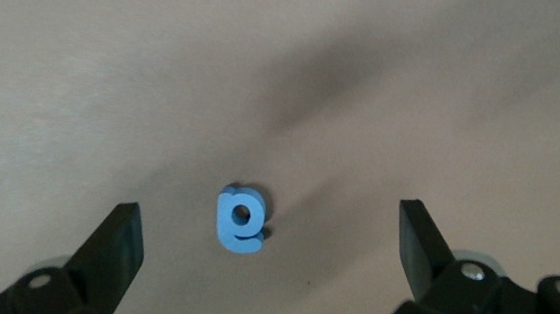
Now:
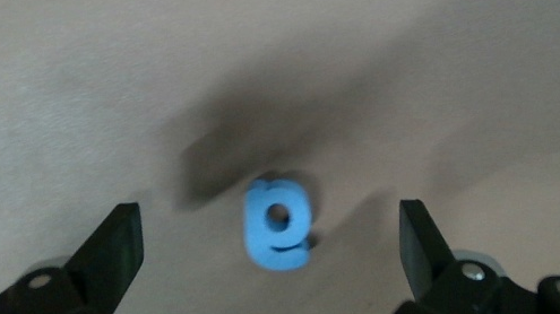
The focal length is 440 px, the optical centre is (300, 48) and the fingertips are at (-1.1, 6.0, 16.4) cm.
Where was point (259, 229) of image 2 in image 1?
[227, 222]
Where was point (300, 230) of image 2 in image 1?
[257, 225]
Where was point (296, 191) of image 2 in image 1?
[256, 197]
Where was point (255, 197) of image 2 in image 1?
[225, 198]
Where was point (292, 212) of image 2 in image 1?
[252, 212]
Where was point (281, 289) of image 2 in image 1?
[241, 267]
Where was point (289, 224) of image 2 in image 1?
[249, 219]
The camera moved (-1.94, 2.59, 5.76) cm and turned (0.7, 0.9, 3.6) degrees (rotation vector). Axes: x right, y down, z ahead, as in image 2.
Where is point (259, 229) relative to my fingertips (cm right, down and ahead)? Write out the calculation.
In image 1: (227, 222)
Lens distortion: small
With the camera's turn undone = (227, 222) rotated by (-0.7, -0.9, -3.6) degrees = (231, 233)
Disparity in x = 231 - 259 = -28 px
Pixels from centre = 231 - 300 = -69 px
Depth = (focal length · move right - pixels from centre · move ahead) / disparity = (440 · (-1.94) - (-69) · 5.76) / (-28) = (-853.6 - (-397.44)) / (-28) = -456.16 / (-28) = 16.3 cm
Right of the camera = (x - centre x) · depth / focal length = (259 - 300) · 16.3 / 440 = -1.5 cm
Down from the camera = (y - centre y) · depth / focal length = (229 - 48) · 16.3 / 440 = 6.7 cm
Offset = (right, down, depth) - fingertips = (-1.5, 6.7, 16.3) - (-1.1, 6.0, 16.4) = (-0.4, 0.7, -0.1) cm
Is that point where the fingertips would close? yes
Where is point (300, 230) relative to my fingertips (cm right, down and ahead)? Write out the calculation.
In image 1: (257, 225)
Lens distortion: small
With the camera's turn undone = (257, 225) rotated by (-0.7, -0.9, -3.6) degrees = (261, 234)
Disparity in x = 261 - 300 = -39 px
Pixels from centre = 261 - 300 = -39 px
Depth = (focal length · move right - pixels from centre · move ahead) / disparity = (440 · (-1.94) - (-39) · 5.76) / (-39) = (-853.6 - (-224.64)) / (-39) = -628.96 / (-39) = 16.1 cm
Right of the camera = (x - centre x) · depth / focal length = (300 - 300) · 16.1 / 440 = 0.0 cm
Down from the camera = (y - centre y) · depth / focal length = (230 - 48) · 16.1 / 440 = 6.7 cm
Offset = (right, down, depth) - fingertips = (0.0, 6.7, 16.1) - (-1.1, 6.0, 16.4) = (1.1, 0.7, -0.3) cm
Is that point where the fingertips would close? yes
